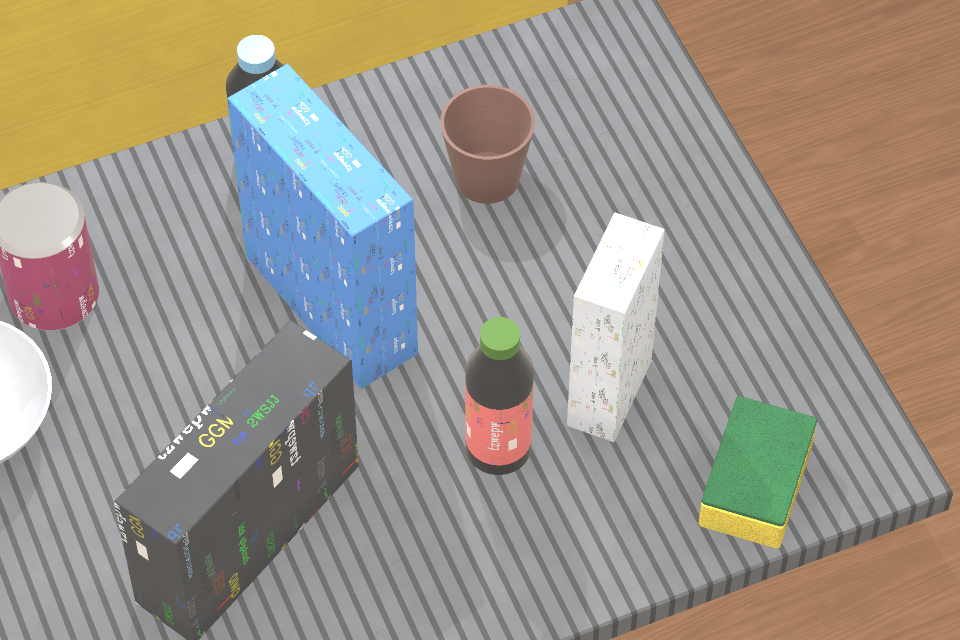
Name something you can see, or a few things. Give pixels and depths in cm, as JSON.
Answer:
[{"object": "sponge", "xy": [757, 472], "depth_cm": 210.1}]

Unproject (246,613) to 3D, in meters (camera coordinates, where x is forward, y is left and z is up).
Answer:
(2.078, 0.177, -0.223)

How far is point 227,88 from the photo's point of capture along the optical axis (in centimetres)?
223.1

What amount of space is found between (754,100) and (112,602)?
1.394m

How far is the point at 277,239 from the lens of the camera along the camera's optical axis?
7.116ft

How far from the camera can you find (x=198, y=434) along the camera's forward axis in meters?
1.986

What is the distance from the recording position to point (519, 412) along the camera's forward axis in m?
2.079

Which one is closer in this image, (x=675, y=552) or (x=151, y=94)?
(x=675, y=552)

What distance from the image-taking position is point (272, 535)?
207.7 centimetres

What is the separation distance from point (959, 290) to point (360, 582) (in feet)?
3.960

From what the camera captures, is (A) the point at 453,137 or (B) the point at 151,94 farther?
(B) the point at 151,94

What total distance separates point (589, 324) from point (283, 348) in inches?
9.00

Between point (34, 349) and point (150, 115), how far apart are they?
485 mm

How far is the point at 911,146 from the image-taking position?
10.525 ft

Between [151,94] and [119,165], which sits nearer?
[119,165]

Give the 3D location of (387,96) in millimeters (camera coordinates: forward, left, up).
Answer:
(2358, 80, 193)

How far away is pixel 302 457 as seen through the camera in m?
2.044

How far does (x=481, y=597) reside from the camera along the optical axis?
2.086 metres
